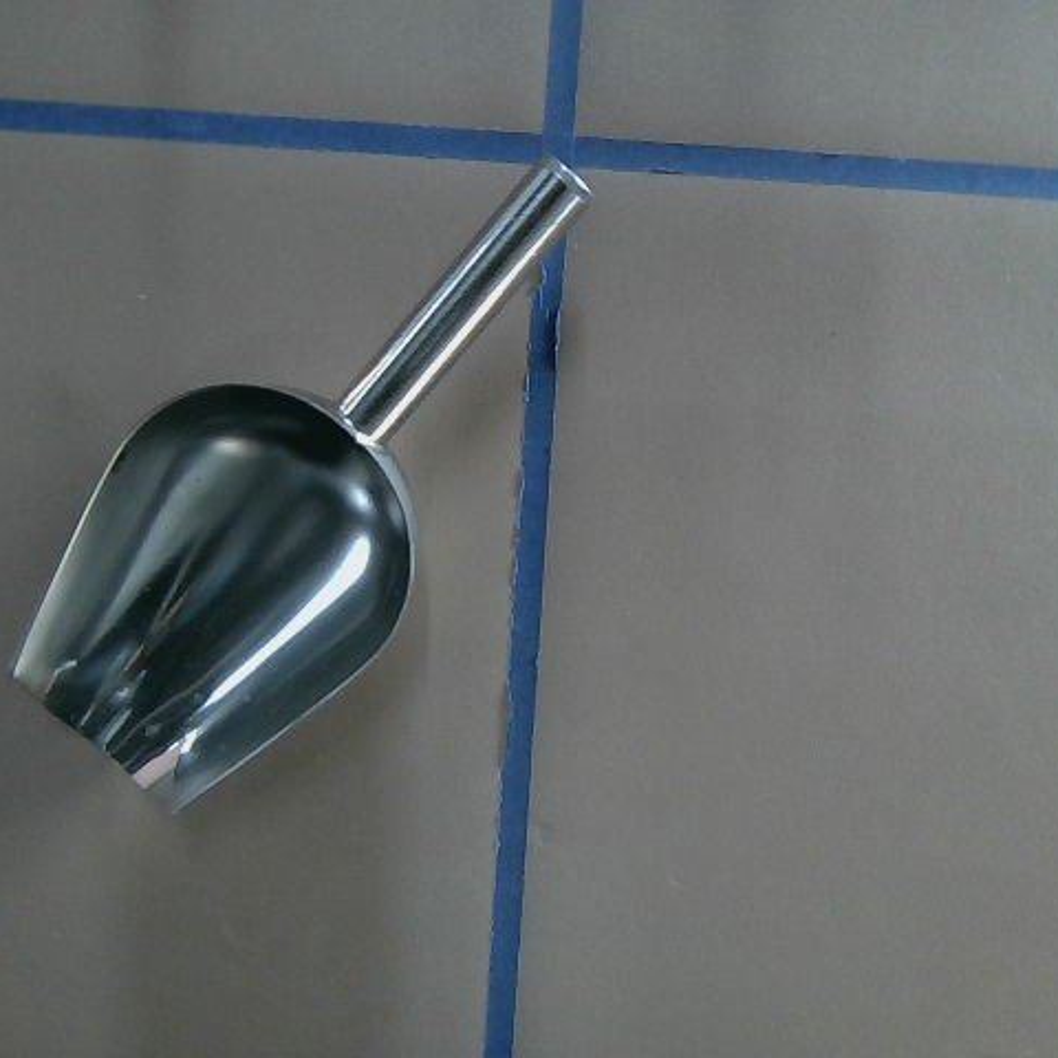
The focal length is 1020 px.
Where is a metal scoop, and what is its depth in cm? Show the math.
Position in the image: (234, 574)
Opposite edges: (93, 740), (563, 167)
Apparent size = √((563 - 93)² + (740 - 167)²) = 741 px
Real size ≈ 22.8 cm
Distance from the camera = focal length · real size / apparent size = 1020 · 22.8 / 741 = 31.4 cm
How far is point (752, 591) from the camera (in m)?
0.34
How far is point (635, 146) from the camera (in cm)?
33.5
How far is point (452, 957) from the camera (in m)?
0.35
